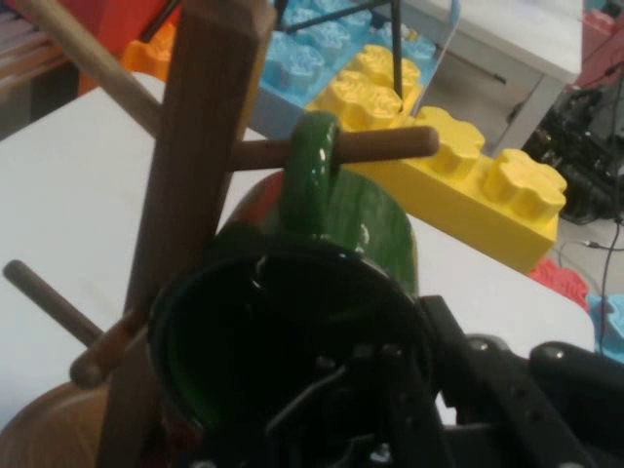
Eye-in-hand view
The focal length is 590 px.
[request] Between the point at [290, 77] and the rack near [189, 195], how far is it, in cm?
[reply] ~74.3 cm
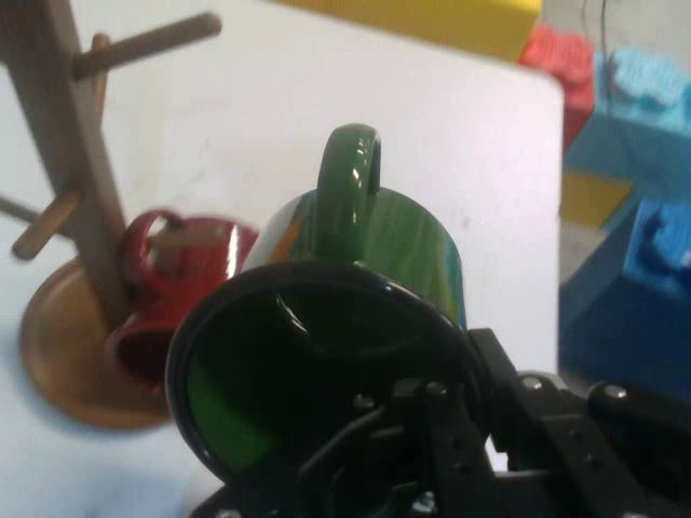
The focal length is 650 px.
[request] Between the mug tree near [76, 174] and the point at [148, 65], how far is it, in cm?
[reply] ~38.1 cm
